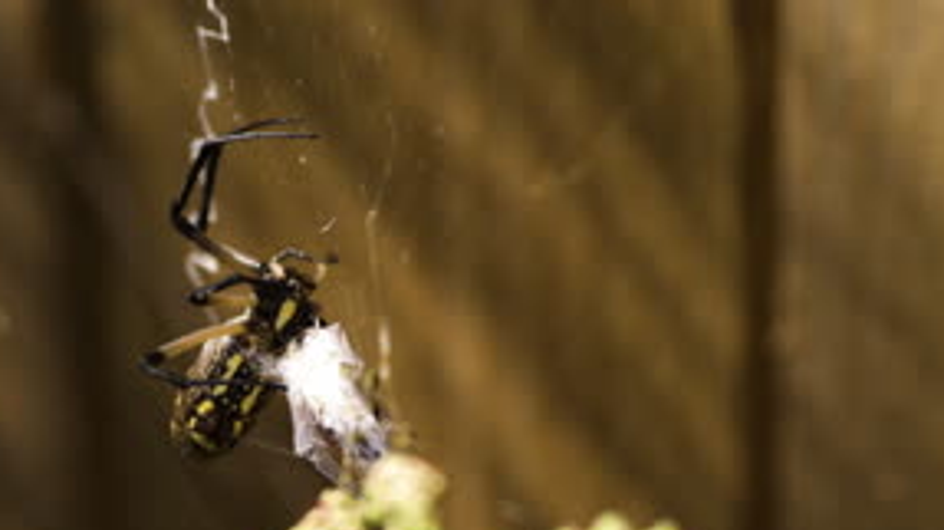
distance camera to the spider seen at x=248, y=324 = 29.7 centimeters
